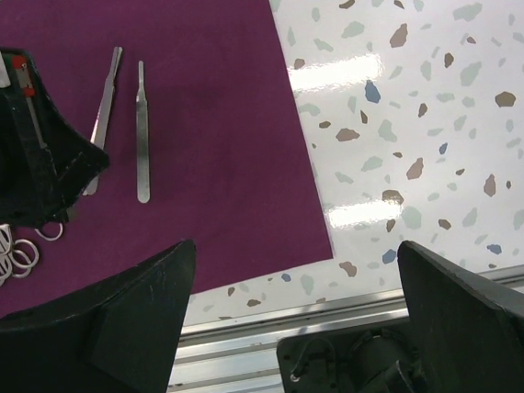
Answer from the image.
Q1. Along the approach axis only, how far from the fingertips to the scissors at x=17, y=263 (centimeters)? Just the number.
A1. 9.5

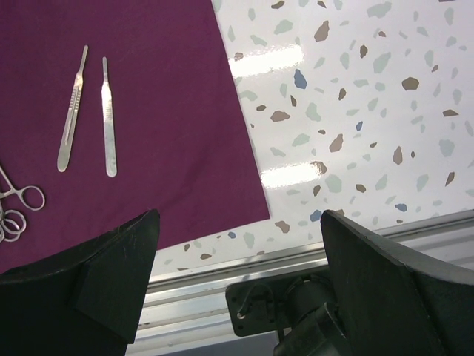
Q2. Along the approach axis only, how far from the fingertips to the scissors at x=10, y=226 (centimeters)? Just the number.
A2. 9.1

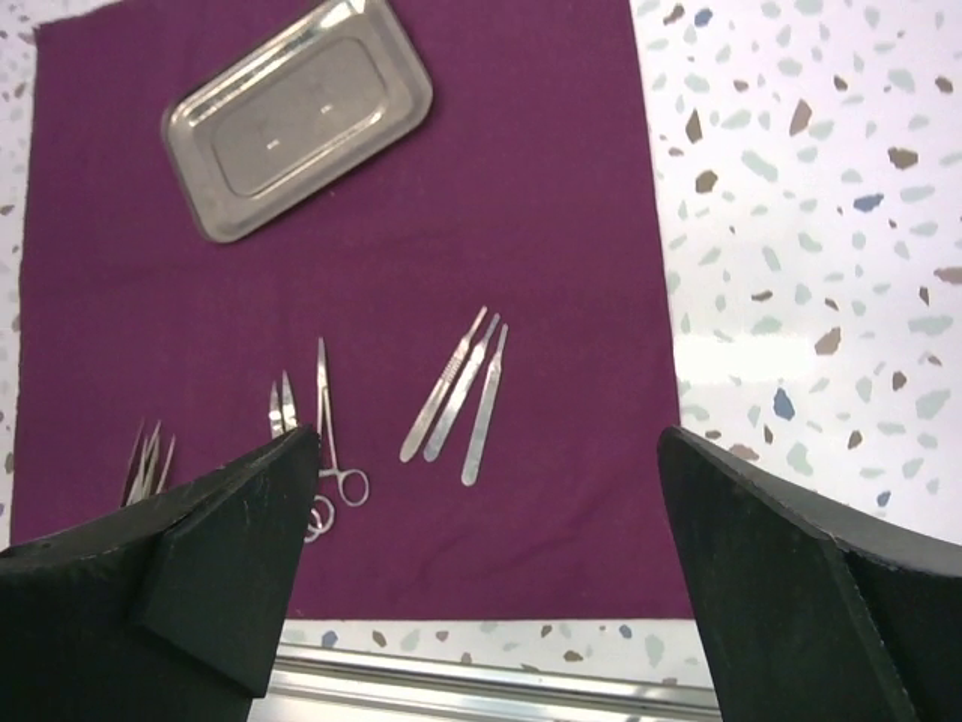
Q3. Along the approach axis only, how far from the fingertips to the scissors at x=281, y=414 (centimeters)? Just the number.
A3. 20.5

